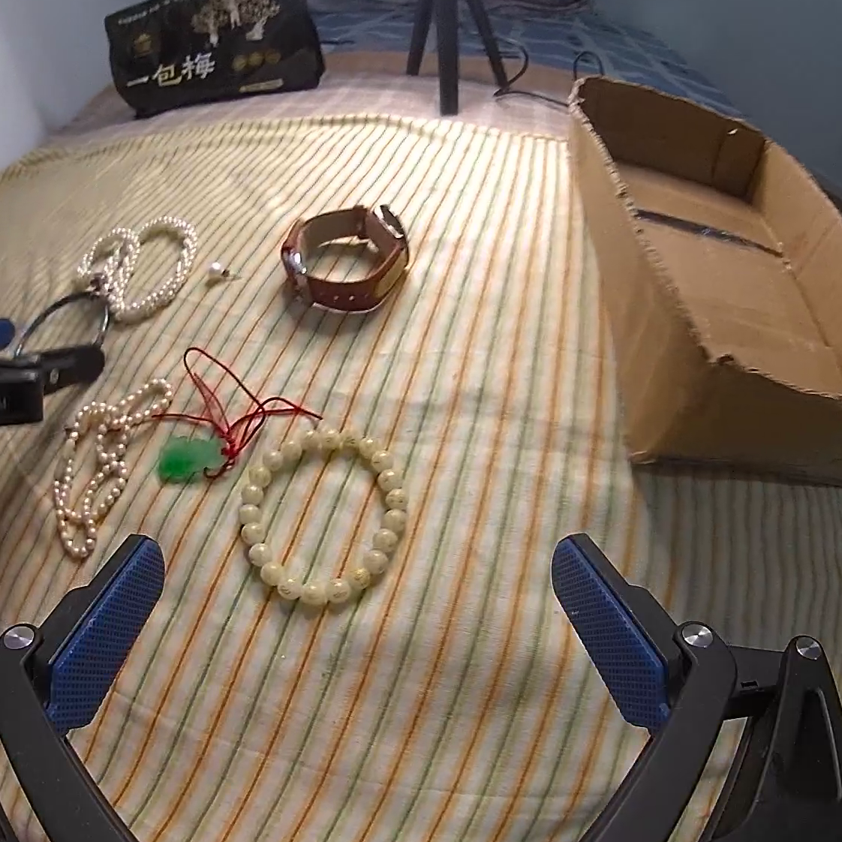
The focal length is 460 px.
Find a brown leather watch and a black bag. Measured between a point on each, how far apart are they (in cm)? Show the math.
Brown leather watch: at (377, 224), depth ≈ 20.6 cm
Black bag: at (240, 34), depth ≈ 35.3 cm
Offset in the image plane ≈ 32.4 cm
Depth offset = 35.3 - 20.6 = 14.7 cm
Total distance = sqrt(offset in the image plane^2 + depth offset^2) = sqrt(32.4^2 + 14.7^2) = 35.6 cm
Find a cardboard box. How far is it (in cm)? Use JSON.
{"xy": [741, 296], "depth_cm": 18.0}
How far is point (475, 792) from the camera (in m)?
0.096
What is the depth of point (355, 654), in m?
0.125
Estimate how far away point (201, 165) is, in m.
0.308
